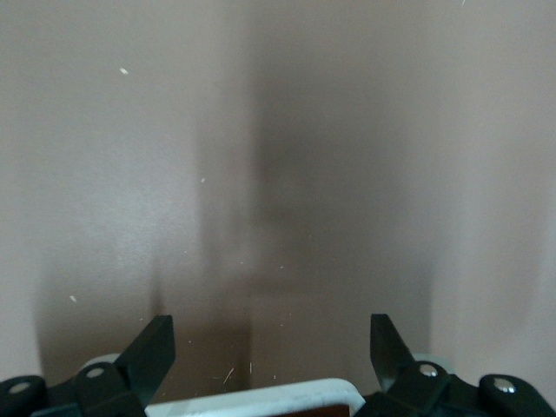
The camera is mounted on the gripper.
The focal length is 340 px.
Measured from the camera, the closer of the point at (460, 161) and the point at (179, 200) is the point at (179, 200).
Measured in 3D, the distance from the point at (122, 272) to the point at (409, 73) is 312mm.
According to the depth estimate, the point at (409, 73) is 311mm from the camera.
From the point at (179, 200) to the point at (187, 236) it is 32mm.
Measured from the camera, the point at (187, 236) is 291mm away.
